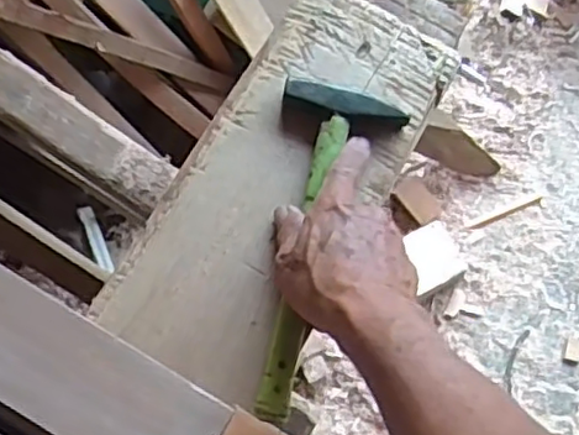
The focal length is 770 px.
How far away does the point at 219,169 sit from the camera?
56.0 centimetres

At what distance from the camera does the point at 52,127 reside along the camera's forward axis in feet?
2.23

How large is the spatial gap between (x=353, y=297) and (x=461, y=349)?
84.7cm

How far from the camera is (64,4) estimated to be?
909 mm

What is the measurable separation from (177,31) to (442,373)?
2.650 ft

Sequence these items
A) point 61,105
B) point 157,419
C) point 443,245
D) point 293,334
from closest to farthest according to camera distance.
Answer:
point 157,419 < point 293,334 < point 61,105 < point 443,245

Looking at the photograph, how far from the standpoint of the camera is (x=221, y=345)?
53.1cm

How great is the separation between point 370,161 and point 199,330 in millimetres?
171

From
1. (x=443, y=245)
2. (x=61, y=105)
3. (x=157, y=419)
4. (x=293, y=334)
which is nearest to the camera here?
(x=157, y=419)

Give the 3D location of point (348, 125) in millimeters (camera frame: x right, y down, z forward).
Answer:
(43, -66, 556)

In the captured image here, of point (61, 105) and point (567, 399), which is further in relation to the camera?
point (567, 399)

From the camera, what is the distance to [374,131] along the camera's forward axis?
1.854 ft

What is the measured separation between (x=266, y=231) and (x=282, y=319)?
66 millimetres

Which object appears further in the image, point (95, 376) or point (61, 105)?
point (61, 105)

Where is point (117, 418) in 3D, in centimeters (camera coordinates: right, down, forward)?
(-9.5, 11.2, 43.5)

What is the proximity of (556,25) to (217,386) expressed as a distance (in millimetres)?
1090

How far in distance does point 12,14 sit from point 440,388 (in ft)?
2.07

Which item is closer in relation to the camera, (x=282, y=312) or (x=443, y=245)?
(x=282, y=312)

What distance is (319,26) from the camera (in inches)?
23.23

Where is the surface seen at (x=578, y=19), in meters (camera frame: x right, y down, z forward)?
(0.519, -0.356, 1.374)

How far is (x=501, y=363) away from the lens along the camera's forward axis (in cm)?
122.2

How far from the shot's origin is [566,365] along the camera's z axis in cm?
123.5

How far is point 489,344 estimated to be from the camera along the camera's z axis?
1230 millimetres
